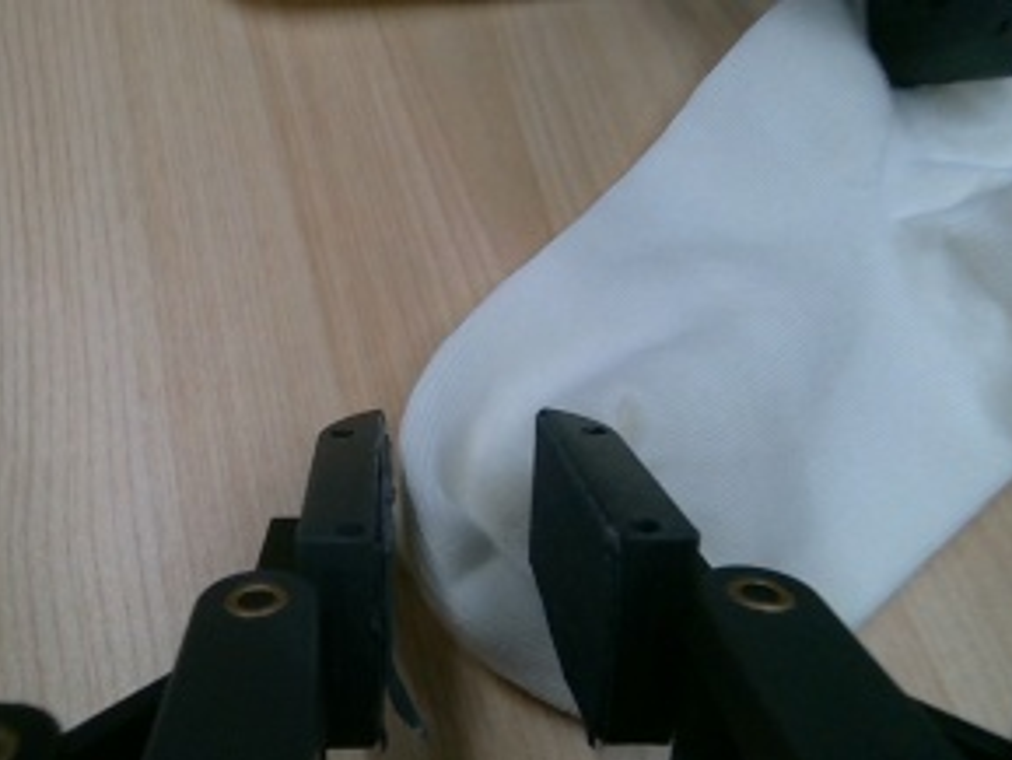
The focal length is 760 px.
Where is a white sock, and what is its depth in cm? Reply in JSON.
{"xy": [824, 302], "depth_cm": 12.6}
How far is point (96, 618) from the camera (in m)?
0.11
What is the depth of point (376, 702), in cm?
7.2
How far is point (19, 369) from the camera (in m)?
0.12
